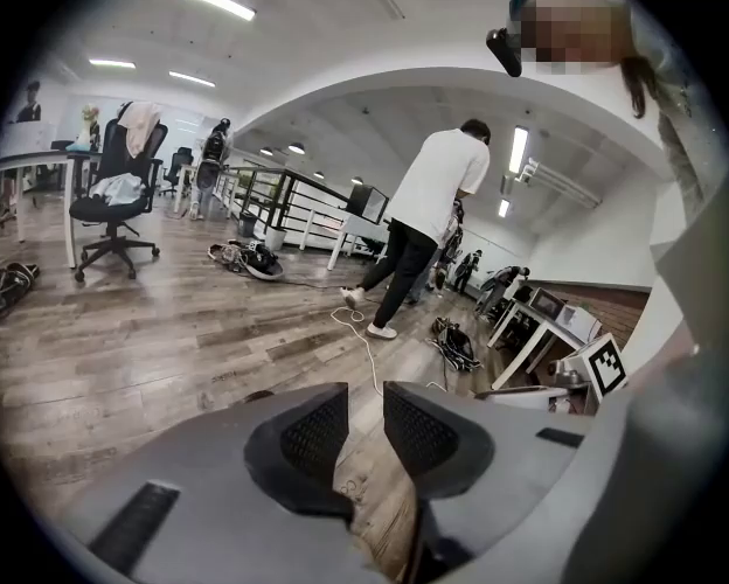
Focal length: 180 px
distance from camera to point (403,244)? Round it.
About 1.2 meters.
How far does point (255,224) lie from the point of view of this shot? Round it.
About 2.1 meters.
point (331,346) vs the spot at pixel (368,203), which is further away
The spot at pixel (368,203).
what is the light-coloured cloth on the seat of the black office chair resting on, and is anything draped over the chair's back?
the cloth is on the chair's seat, and another pale cloth is draped over its back.
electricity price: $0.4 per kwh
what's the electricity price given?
$0.4 per kwh
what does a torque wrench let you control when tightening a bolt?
how much torque is applied
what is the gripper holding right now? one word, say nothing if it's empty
nothing
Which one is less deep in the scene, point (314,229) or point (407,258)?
Point (407,258).
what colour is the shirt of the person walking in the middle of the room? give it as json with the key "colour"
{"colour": "white"}
